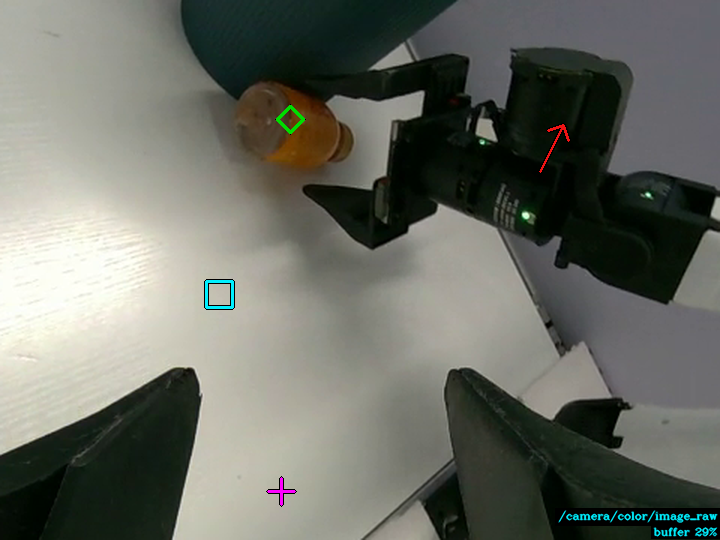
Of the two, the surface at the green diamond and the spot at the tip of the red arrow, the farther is the surface at the green diamond.
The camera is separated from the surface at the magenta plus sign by 42.3 centimetres.
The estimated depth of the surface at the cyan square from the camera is 45.4 centimetres.
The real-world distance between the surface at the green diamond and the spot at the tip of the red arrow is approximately 21.2 centimetres.
